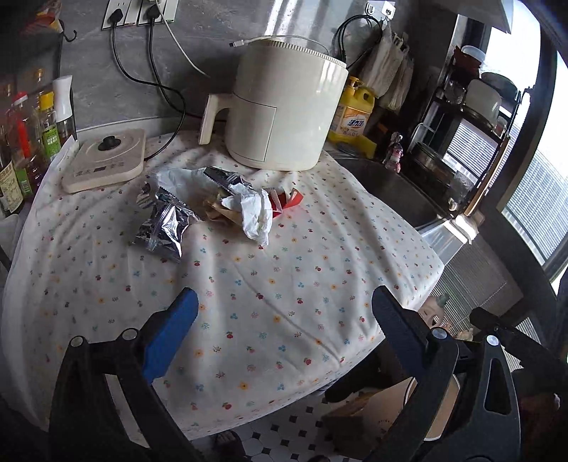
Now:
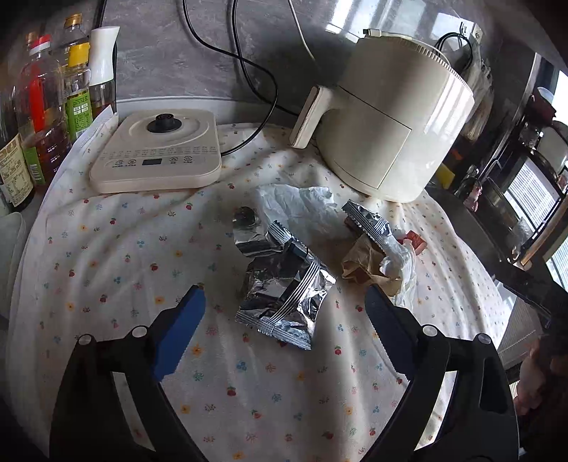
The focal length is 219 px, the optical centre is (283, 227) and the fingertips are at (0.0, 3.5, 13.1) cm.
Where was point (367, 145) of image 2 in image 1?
[250, 130]
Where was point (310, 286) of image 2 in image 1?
[170, 216]
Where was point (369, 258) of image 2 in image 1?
[216, 198]
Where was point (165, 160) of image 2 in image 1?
[108, 166]
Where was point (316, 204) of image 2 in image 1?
[200, 177]
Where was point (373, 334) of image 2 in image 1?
[235, 259]
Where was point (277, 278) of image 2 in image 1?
[156, 217]
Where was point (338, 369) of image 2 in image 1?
[195, 276]
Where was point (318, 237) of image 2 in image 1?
[200, 197]
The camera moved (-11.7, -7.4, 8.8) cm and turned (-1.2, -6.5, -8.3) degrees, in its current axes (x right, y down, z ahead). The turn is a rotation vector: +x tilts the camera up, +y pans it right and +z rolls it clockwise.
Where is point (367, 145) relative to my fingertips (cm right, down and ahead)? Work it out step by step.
In image 1: (250, 130)
Lens distortion: too large to triangulate
Estimated depth ≈ 27.6 cm
Right of the camera ≈ 11.8 cm
Down from the camera ≈ -11.5 cm
From the fingertips = (right, down, depth) − fingertips = (11.8, -11.5, 27.6) − (0.0, 3.5, 13.1) = (11.8, -15.0, 14.5) cm
Between the fingers? no
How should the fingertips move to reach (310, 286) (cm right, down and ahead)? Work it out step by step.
In image 1: (170, 216)
Lens distortion: too large to triangulate
Estimated depth ≈ 14.6 cm
Right of the camera ≈ 1.9 cm
Down from the camera ≈ 4.1 cm
From the fingertips = (right, down, depth) − fingertips = (1.9, 4.1, 14.6) − (0.0, 3.5, 13.1) = (1.9, 0.6, 1.5) cm
Between the fingers? maybe
